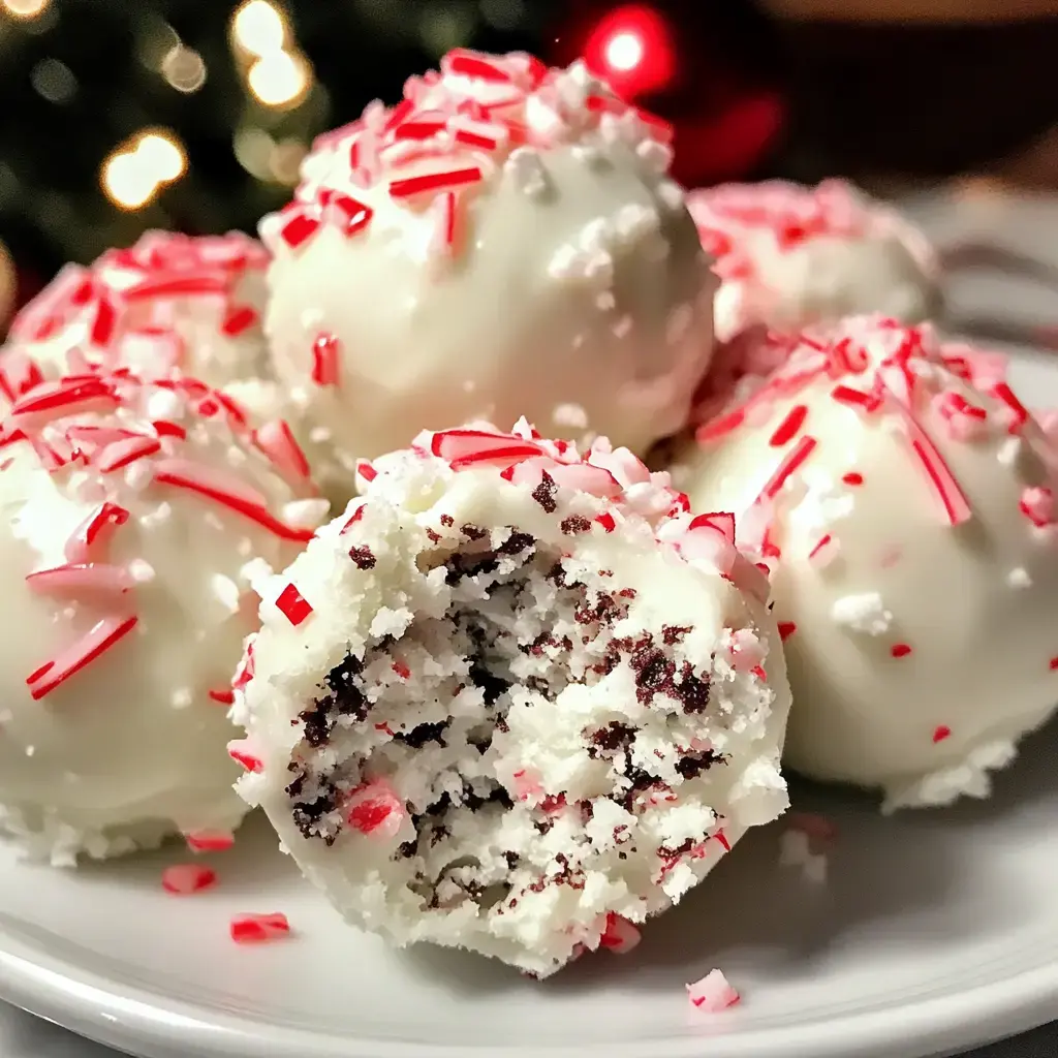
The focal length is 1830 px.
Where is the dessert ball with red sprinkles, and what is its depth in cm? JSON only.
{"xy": [514, 701], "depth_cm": 12.5}
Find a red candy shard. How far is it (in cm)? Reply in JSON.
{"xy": [226, 495], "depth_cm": 13.7}
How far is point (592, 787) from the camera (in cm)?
12.2
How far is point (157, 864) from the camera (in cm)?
13.7
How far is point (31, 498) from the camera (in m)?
0.134
